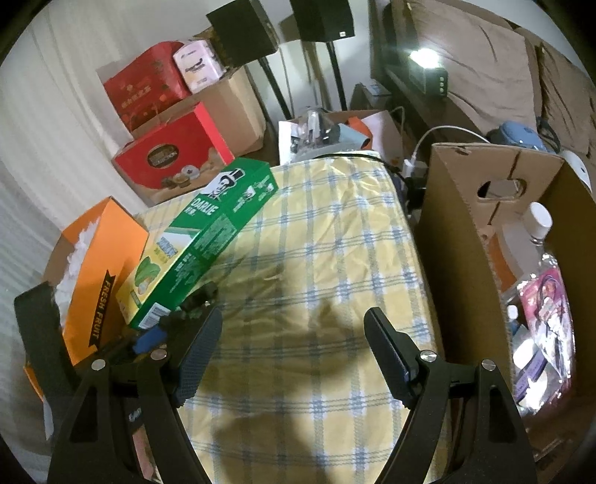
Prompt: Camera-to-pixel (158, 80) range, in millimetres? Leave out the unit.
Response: 431

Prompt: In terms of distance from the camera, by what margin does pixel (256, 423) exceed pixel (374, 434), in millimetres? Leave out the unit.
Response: 27

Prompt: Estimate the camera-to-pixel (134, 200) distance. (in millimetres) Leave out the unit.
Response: 548

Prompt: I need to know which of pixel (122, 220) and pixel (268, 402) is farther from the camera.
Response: pixel (122, 220)

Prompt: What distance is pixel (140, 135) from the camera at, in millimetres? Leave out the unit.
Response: 541

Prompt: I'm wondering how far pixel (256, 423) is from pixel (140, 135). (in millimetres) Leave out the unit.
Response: 775

